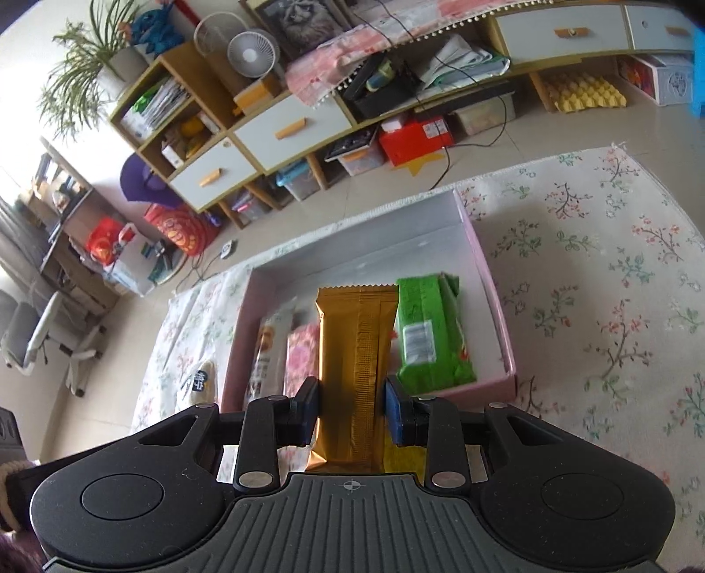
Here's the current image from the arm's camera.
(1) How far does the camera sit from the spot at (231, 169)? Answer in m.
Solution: 1.082m
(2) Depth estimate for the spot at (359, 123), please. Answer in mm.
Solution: 928mm
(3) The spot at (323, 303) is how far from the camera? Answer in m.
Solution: 0.139m
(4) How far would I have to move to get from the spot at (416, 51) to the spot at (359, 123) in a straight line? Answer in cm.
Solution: 31.0cm
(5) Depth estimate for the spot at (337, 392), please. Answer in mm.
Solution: 130mm
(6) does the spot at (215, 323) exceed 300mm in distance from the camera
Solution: yes
